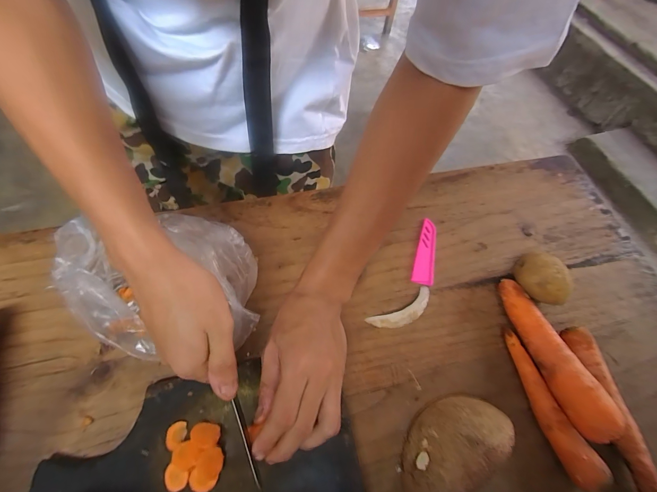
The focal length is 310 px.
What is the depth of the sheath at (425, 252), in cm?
38.2
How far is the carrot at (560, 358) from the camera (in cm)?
31.4
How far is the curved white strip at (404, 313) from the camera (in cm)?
34.1
